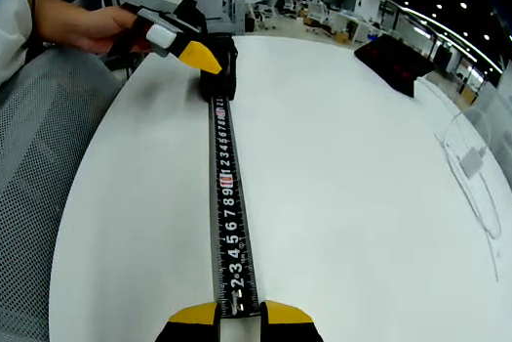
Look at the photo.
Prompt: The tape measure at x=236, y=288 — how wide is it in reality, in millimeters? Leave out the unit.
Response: 25

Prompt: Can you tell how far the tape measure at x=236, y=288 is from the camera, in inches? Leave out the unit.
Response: 4.6

